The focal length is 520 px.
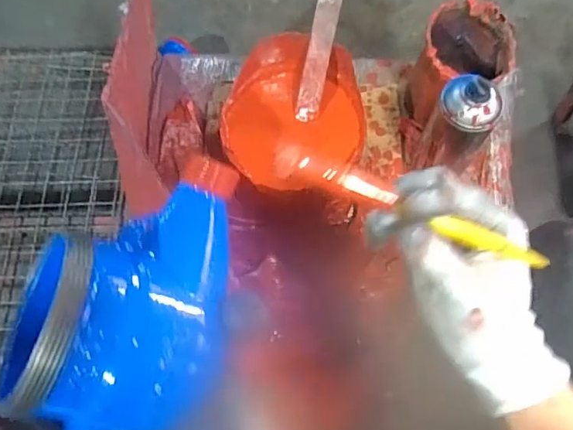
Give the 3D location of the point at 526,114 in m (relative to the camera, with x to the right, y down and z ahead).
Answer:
(0.440, -0.185, 0.950)

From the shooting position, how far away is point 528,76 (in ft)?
3.217

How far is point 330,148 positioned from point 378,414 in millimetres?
277

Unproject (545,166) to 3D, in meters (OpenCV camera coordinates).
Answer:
(0.456, -0.085, 0.909)

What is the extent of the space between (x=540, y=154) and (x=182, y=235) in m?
0.854

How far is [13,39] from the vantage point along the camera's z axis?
104.9 centimetres

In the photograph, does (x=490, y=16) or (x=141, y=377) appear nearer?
(x=141, y=377)

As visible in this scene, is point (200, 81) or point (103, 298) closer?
point (103, 298)

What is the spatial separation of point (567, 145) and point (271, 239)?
60.6 centimetres

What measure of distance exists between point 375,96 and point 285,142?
0.184 m

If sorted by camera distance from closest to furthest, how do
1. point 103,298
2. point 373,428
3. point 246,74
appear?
point 103,298, point 373,428, point 246,74

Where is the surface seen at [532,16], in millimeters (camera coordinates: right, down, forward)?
(483, -389, 1019)

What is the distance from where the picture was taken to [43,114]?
814mm

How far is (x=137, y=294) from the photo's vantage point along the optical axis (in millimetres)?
215

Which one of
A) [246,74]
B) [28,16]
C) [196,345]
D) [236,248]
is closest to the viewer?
[196,345]

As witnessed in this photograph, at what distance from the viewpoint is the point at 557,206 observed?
0.869 m

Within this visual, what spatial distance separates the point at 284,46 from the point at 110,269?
0.426 meters

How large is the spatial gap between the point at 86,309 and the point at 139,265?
32mm

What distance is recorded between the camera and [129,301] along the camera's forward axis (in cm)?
21.0

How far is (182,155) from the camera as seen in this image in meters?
0.657

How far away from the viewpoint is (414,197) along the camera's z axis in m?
0.275

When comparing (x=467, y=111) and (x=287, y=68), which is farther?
(x=287, y=68)

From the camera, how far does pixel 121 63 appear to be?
0.489 m
